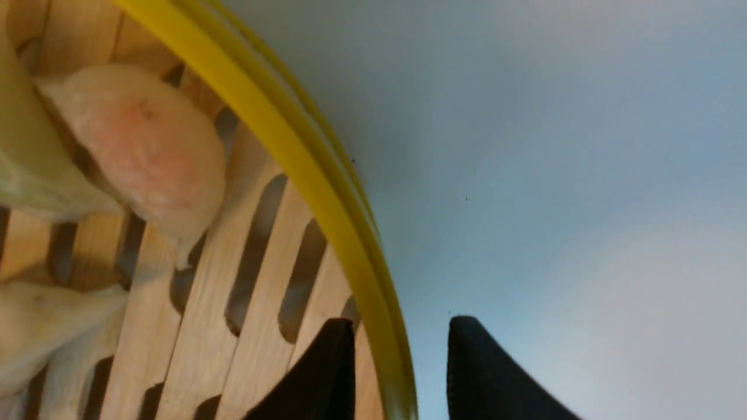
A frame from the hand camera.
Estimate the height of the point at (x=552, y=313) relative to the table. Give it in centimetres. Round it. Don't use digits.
Zero centimetres.
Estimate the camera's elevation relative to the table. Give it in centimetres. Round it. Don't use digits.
Fourteen centimetres.
